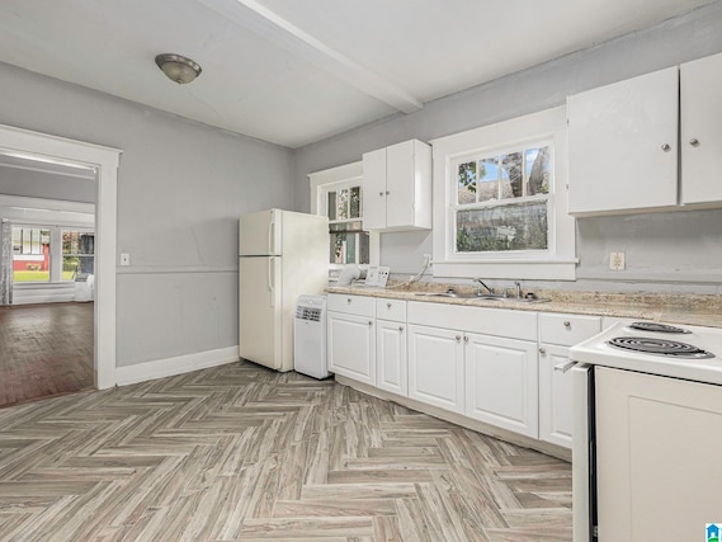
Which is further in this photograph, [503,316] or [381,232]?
[381,232]

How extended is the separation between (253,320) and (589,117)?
10.9 ft

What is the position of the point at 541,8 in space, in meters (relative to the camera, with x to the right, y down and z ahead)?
(1.04, -1.52, 2.19)

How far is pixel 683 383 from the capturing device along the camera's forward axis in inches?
41.1

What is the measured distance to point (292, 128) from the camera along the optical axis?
404 cm

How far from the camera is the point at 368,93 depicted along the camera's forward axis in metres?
3.12

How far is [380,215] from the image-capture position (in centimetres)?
340

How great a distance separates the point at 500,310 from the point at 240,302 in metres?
2.82

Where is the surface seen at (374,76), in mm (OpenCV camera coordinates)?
(105, -1523, 2922)

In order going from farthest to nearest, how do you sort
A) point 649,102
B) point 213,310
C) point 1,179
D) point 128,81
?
1. point 1,179
2. point 213,310
3. point 128,81
4. point 649,102

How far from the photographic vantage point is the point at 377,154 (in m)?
3.41

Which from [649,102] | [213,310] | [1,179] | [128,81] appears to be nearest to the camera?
[649,102]

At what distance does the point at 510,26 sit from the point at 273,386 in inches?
127

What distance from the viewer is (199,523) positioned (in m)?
1.58

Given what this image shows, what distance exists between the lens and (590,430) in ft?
3.84

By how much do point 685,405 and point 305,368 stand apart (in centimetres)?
300

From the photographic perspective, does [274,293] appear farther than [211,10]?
Yes

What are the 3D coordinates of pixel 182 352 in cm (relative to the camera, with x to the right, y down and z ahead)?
(-181, 82, 369)

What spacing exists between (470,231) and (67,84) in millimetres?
3550

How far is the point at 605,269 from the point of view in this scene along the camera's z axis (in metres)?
2.49

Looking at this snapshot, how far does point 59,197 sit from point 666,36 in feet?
28.3

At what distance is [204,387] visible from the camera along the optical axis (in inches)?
129

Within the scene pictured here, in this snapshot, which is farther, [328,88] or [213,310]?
[213,310]
